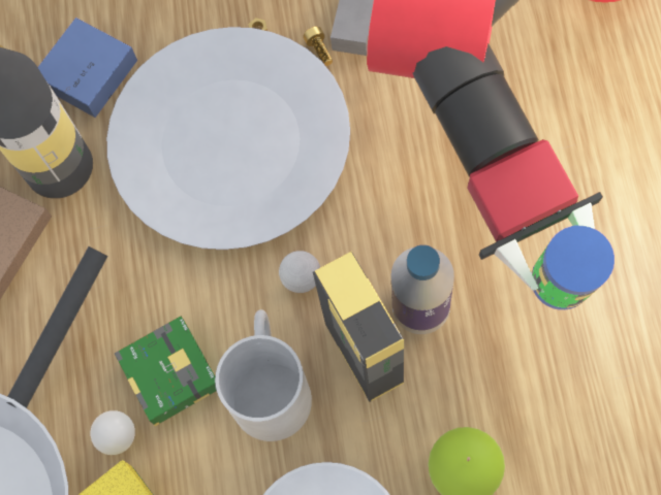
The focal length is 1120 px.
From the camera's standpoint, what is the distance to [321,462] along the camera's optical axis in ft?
3.595

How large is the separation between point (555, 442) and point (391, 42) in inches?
16.46

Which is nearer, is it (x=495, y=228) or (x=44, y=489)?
(x=495, y=228)

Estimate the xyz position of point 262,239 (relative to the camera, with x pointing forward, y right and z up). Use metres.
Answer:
(1.153, -0.070, 0.008)

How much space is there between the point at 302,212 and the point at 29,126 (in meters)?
0.287

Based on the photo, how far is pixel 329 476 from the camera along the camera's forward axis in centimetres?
107.1

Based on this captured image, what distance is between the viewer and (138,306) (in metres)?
1.162

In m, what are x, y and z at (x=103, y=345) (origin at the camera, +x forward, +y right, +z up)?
(1.150, -0.233, -0.101)

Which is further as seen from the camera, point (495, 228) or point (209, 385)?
point (209, 385)

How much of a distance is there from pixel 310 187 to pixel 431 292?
0.707 ft

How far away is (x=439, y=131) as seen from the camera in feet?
3.963

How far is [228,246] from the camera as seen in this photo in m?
1.153

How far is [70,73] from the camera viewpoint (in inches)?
48.22

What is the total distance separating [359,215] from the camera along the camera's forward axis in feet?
3.875

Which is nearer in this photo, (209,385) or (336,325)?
(336,325)

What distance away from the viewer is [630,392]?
3.609ft

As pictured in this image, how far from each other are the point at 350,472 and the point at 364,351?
0.165m
